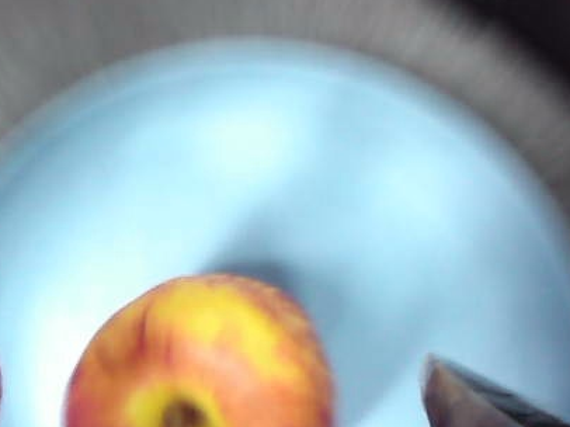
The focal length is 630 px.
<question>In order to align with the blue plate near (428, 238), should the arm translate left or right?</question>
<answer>right</answer>
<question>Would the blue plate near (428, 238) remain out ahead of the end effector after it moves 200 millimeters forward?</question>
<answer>No</answer>
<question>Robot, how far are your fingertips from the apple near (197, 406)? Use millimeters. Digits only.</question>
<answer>9</answer>
